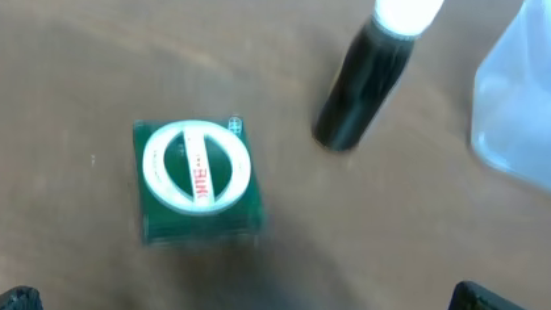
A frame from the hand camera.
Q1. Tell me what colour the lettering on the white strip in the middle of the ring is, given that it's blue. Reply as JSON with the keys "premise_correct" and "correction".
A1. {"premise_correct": false, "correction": "The lettering on the white strip is red, not blue."}

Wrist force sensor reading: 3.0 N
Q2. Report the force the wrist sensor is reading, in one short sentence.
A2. The wrist force sensor reads 3.0 N.

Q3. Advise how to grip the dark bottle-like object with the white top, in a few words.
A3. Grip around its dark body

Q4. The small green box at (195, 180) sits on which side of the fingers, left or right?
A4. left

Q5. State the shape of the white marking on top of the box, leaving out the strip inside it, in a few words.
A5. A round ring

